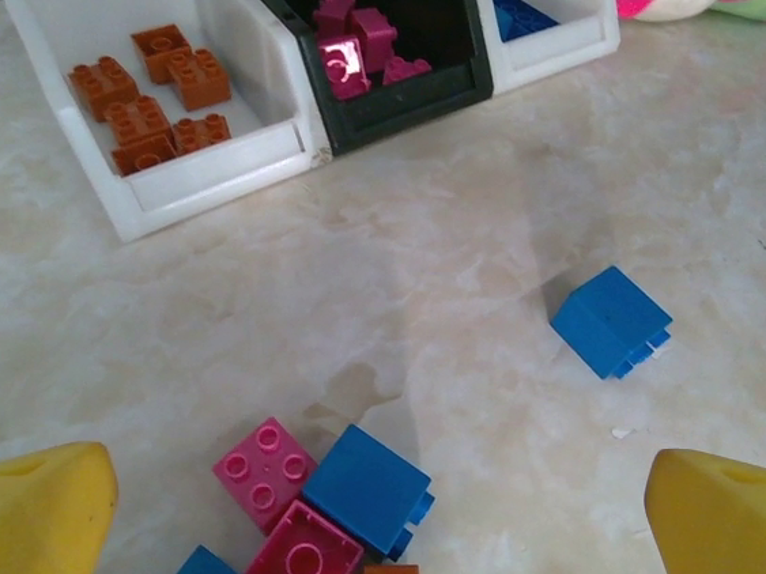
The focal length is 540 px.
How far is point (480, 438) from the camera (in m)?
0.245
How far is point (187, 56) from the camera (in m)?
0.357
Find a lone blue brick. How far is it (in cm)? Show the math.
Position in the image: (612, 321)
Edge pixels: (578, 288), (645, 358)
Apparent size = sqrt((645 - 578)^2 + (358 - 288)^2) = 97 px
Real size ≈ 4.6 cm
Depth = focal length * real size / apparent size = 540 * 4.6 / 97 = 25.6 cm
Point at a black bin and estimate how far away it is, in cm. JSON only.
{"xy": [412, 85], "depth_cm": 32.1}
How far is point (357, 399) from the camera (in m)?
0.252
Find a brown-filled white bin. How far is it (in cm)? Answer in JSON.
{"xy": [208, 173], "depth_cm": 27.5}
